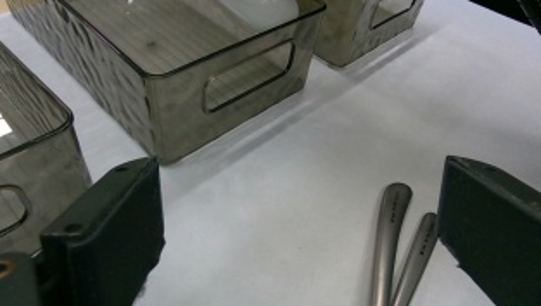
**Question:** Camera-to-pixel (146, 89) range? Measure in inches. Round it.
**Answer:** Around 8 inches

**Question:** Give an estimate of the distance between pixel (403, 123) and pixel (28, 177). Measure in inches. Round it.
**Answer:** Around 10 inches

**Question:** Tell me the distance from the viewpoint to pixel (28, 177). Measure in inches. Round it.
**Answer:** Around 7 inches

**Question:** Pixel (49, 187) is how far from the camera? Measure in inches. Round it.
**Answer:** Around 7 inches

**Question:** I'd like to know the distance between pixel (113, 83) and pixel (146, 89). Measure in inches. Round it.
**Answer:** Around 2 inches

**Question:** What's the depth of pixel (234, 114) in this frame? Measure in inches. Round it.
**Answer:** Around 11 inches

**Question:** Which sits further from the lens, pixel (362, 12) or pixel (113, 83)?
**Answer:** Pixel (362, 12)

